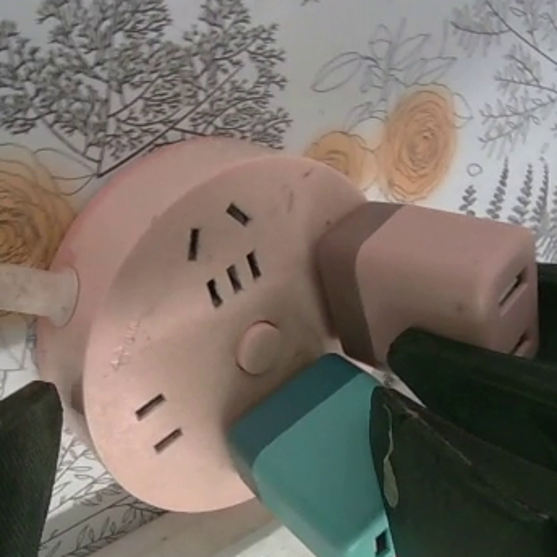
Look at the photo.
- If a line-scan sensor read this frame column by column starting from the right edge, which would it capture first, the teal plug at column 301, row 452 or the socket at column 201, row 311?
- the teal plug
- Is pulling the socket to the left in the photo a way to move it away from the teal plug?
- yes
